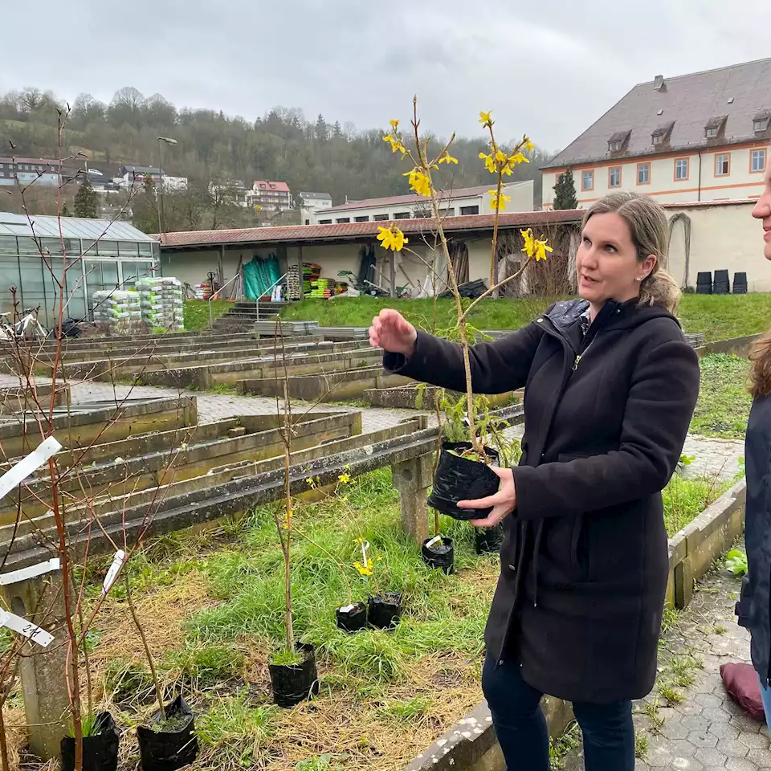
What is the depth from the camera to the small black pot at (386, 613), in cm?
345.5
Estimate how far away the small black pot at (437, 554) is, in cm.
410.2
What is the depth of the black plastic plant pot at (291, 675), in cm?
279.5
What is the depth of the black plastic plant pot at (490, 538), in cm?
454.7
